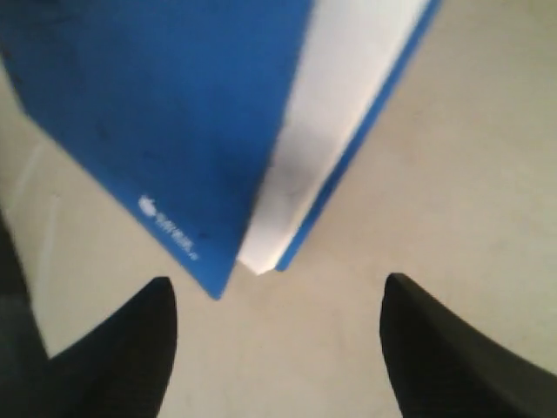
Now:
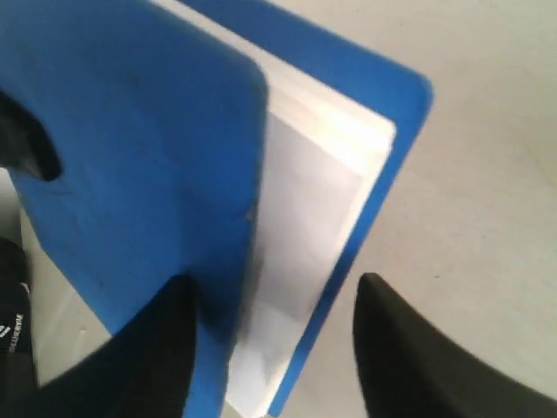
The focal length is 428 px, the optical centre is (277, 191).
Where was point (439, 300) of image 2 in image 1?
[424, 136]
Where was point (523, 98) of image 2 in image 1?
out of view
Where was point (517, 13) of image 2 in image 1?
out of view
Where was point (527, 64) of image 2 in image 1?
out of view
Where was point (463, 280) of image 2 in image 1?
[449, 116]
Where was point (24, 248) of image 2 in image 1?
out of view
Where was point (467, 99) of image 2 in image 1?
out of view
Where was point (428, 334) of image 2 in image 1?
on the gripper
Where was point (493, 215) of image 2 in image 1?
[484, 49]
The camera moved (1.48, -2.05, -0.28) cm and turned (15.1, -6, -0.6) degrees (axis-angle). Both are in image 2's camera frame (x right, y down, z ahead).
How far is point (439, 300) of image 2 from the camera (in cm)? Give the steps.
Match in image 1: (424, 136)
Lens distortion: small
With the camera's turn undone = (424, 136) rotated by (-15.1, 6, 0.6) degrees = (477, 252)
Disparity in y = 252 − 300 = -48 px
Pixels from centre = 252 − 191 = 61 px
Depth = (focal length × move down − pixels from centre × move ahead) / disparity = (428 × (-2.05) − 61 × (-0.28)) / (-48) = (-877.4 − (-17.08)) / (-48) = -860.32 / (-48) = 17.9 cm
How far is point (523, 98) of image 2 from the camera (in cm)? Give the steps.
Match in image 1: out of view, so can't triangulate
Depth by eye ≈ 19.6 cm
